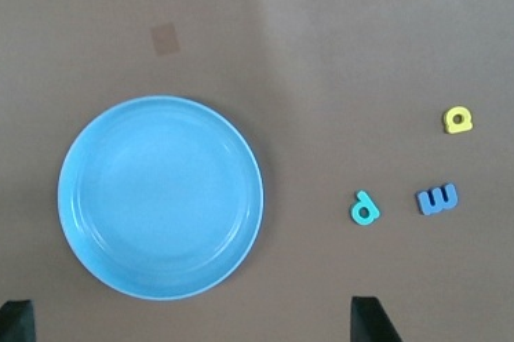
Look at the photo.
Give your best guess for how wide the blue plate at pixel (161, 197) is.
Approx. 19.6 cm
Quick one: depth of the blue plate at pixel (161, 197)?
Approx. 53.0 cm
